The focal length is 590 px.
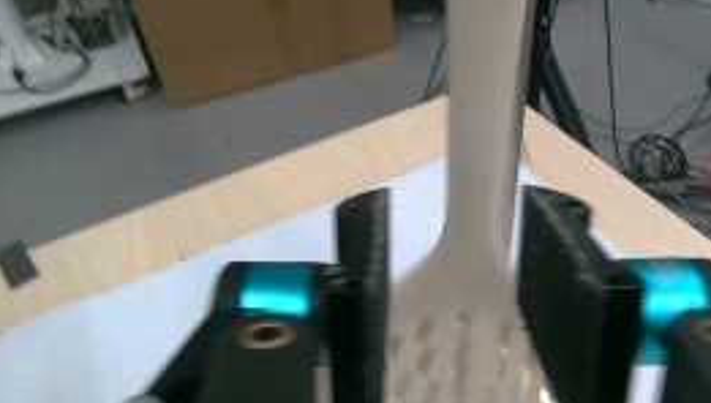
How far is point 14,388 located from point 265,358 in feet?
1.195

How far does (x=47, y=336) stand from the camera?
0.386 meters

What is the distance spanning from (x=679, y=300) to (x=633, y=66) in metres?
1.948

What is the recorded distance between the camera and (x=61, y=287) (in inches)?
17.32

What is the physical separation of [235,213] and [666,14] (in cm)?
203.9

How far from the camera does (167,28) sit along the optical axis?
1.681m

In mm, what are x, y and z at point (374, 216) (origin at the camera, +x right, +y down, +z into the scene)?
(3, 2, 95)

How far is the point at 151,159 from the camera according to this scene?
5.386 ft

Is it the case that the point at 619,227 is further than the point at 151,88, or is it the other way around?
the point at 151,88

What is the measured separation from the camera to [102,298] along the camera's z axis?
1.333ft

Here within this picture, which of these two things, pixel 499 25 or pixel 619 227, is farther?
pixel 619 227

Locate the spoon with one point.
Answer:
[472, 393]

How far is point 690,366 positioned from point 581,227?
33mm

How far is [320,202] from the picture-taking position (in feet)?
1.563

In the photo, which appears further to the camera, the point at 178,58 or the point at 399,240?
the point at 178,58

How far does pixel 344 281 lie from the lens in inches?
3.15

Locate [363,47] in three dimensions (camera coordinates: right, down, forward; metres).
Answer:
(0.030, -0.494, 1.922)

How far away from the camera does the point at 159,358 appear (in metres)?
0.363
